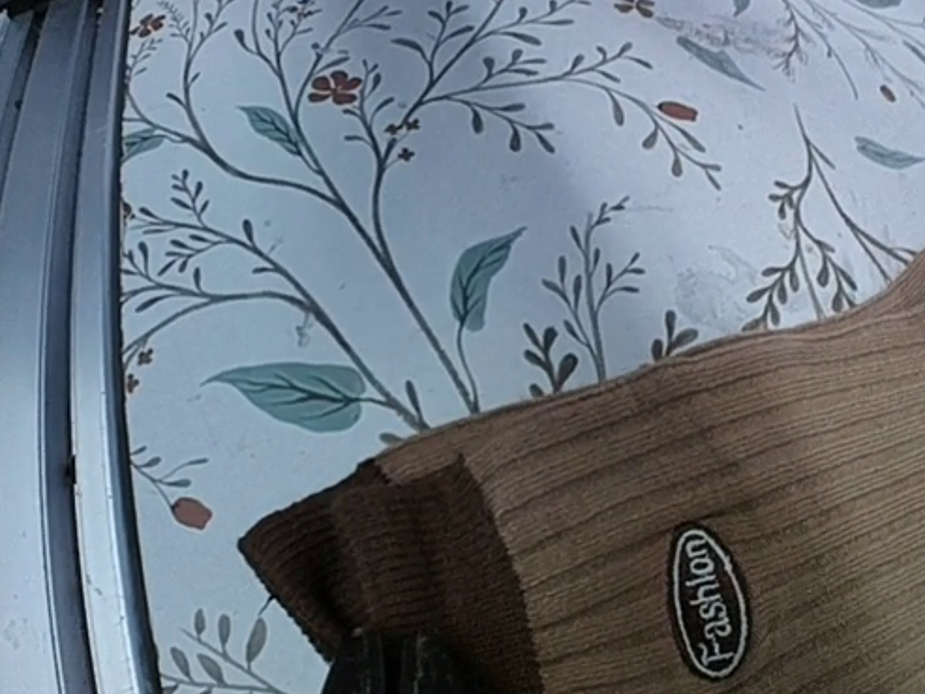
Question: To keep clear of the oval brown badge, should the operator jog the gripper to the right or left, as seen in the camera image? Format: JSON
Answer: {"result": "left"}

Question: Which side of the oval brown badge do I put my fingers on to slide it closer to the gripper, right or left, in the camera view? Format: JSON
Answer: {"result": "right"}

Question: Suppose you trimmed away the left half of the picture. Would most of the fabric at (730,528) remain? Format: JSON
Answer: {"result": "yes"}

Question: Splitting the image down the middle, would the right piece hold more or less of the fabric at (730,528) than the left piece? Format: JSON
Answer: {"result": "more"}

